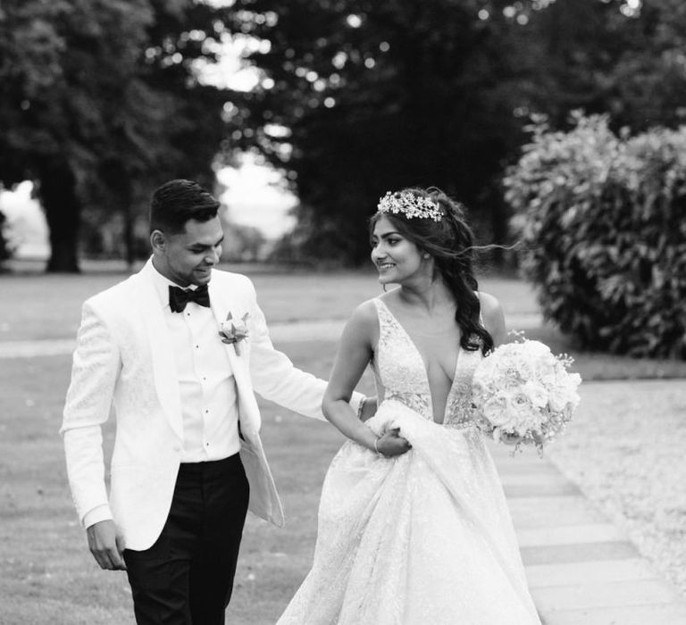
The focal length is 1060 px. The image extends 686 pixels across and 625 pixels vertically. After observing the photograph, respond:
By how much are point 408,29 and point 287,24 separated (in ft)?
19.3

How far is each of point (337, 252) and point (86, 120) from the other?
19.9 m

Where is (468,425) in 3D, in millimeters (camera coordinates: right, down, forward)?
(446, 402, 3770)

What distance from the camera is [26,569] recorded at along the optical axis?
579cm

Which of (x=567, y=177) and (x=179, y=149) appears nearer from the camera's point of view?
(x=567, y=177)

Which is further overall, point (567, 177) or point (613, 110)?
point (613, 110)

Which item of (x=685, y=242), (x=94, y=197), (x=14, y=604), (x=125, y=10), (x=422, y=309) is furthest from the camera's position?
(x=94, y=197)

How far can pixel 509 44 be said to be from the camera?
42344 millimetres

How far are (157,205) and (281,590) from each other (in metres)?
2.68

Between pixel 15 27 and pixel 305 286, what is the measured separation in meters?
12.0

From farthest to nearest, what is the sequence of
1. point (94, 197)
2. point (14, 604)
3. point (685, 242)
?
1. point (94, 197)
2. point (685, 242)
3. point (14, 604)

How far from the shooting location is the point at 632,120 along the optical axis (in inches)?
1642

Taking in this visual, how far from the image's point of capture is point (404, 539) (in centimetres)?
360

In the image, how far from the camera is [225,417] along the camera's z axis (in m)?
3.64

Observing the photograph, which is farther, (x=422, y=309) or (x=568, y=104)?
(x=568, y=104)

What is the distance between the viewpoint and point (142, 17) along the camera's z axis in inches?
1357

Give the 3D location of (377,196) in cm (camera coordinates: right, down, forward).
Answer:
(144, -485, 4447)

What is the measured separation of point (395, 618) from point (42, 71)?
3178 centimetres

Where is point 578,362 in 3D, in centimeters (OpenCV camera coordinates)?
(300, 64, 1352)

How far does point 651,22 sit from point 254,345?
4574 cm

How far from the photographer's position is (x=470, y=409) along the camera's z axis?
3.77 meters

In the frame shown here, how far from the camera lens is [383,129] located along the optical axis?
42344 mm

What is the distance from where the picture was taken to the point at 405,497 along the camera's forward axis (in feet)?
12.0
